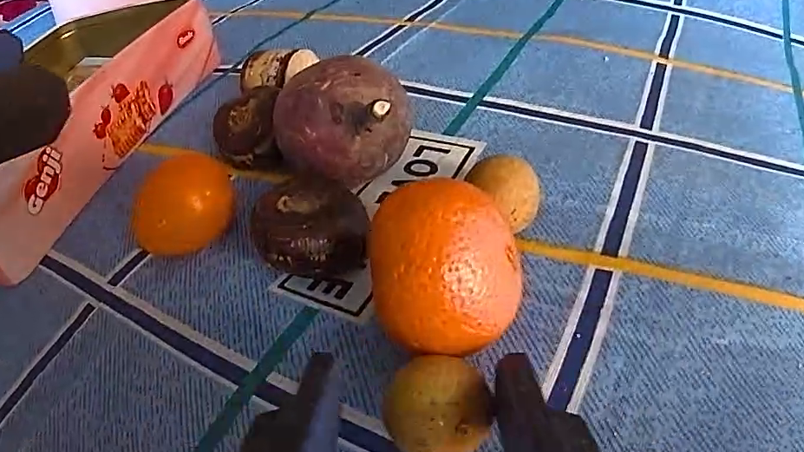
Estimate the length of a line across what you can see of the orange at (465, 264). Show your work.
Physical span ≈ 3.5 cm
Edge pixels: (371, 276), (520, 258)
Span in the image = √((520 - 371)² + (276 - 258)²) = 150 px
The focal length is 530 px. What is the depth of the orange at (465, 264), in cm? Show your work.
Distance from the camera = focal length · physical span / span in the image = 530 · 3.5 / 150 = 12.4 cm
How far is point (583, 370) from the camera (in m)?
0.13
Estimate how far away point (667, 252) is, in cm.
15.8
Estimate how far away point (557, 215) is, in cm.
17.9
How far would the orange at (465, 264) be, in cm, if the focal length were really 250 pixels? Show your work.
Distance from the camera = focal length · physical span / span in the image = 250 · 3.5 / 150 = 5.8 cm
